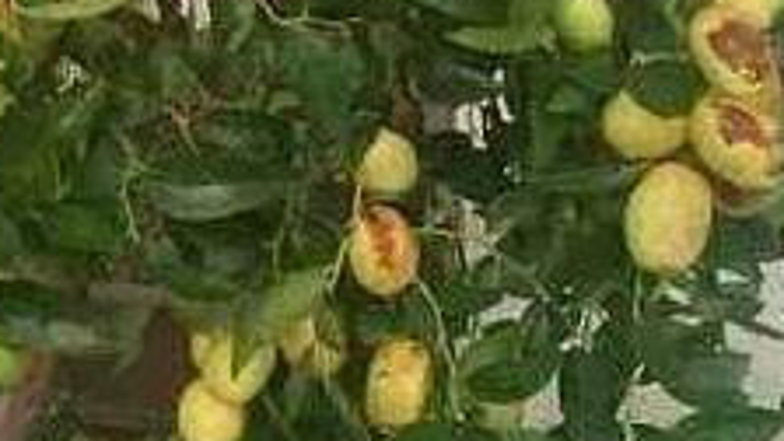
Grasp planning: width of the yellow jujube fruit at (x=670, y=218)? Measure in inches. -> Roughly 1.2 in.
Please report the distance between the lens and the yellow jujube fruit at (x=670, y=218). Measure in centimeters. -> Roughly 126.2 cm.
